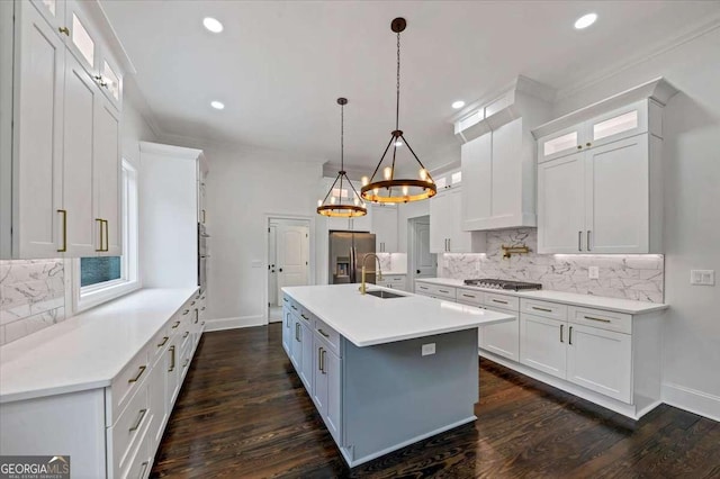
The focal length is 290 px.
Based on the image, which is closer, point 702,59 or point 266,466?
point 266,466

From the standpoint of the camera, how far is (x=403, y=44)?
255cm

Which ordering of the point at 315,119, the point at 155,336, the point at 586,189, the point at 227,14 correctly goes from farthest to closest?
the point at 315,119
the point at 586,189
the point at 227,14
the point at 155,336

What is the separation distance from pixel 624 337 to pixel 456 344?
1482 mm

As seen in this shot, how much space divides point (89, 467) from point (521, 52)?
4015 mm

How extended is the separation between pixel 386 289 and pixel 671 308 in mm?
2627

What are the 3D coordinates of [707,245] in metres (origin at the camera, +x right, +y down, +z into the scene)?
(2.90, 0.05, 2.41)

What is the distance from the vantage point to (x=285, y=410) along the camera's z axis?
246cm

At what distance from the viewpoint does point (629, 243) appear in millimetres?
2602

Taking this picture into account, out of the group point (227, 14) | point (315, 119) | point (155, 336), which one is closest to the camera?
point (155, 336)

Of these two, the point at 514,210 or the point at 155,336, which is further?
the point at 514,210

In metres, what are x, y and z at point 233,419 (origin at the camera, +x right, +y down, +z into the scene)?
(-1.02, 1.46, 2.34)

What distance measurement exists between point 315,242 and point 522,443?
14.4 ft

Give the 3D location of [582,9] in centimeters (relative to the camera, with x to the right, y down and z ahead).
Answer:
(169, -175, 220)

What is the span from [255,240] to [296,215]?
864 millimetres

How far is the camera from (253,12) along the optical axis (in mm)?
2225

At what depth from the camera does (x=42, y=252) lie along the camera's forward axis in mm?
1280

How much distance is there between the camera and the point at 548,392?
277 centimetres

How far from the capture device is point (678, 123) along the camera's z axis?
2580mm

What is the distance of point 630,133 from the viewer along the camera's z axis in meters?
2.61

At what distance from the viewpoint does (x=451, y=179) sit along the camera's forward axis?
4.68 m

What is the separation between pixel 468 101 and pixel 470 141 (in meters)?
0.59
